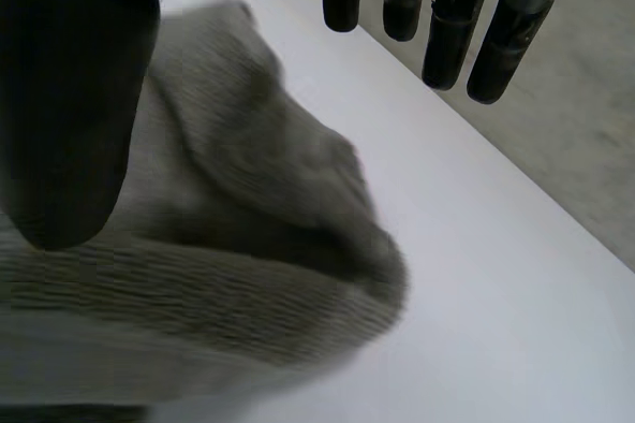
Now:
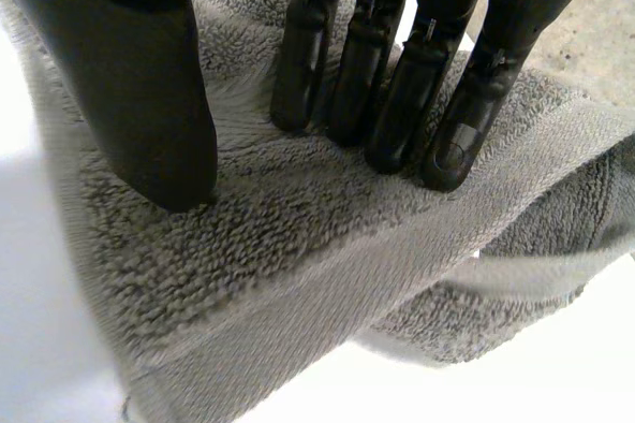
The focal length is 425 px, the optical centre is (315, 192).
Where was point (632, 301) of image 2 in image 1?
[571, 252]
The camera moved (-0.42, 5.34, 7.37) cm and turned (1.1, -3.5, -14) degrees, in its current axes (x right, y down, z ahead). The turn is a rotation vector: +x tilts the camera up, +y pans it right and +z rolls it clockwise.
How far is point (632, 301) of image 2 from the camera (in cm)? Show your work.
In image 1: (571, 252)
Lens distortion: small
Without the rotation = (571, 252) rotated by (-1.1, 3.5, 14) degrees = (584, 329)
Parallax in x = 584 - 632 = -48 px
Pixels from centre = 584 - 315 = 269 px
Depth = (focal length * move right - pixels from centre * move ahead) / parallax = (425 * (-0.42) - 269 * 7.37) / (-48) = (-178.5 - 1982.53) / (-48) = -2161.03 / (-48) = 45.0 cm
